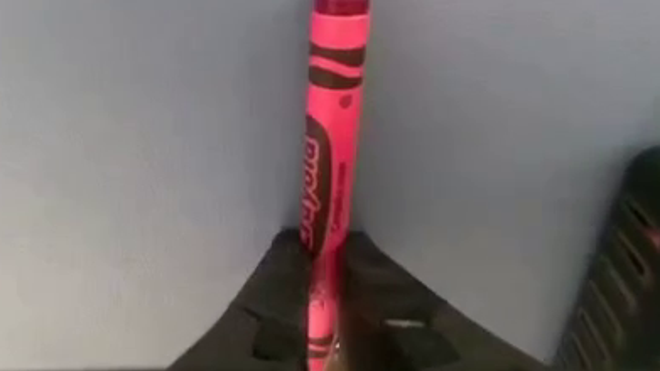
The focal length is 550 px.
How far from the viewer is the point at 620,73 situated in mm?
95

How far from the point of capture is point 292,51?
83mm

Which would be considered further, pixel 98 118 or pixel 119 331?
pixel 119 331

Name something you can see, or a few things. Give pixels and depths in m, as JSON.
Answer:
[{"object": "pink crayon", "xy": [333, 95], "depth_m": 0.082}]

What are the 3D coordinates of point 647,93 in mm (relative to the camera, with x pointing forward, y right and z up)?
(97, 53, 15)

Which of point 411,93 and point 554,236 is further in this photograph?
point 554,236

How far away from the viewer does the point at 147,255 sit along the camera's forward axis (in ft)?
0.327

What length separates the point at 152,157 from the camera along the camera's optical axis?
0.089m

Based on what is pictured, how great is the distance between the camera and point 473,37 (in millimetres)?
87

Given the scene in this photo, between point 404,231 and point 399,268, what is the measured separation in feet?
0.054

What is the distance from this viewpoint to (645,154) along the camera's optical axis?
0.339 feet

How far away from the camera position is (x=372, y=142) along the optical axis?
94 mm

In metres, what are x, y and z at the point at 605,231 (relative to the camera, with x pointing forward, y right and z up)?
(0.110, 0.052, -0.009)

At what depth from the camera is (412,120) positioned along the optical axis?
0.093 meters

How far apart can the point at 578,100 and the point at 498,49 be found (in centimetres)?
1.8

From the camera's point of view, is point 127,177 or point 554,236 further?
point 554,236

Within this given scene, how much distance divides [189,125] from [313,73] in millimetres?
22
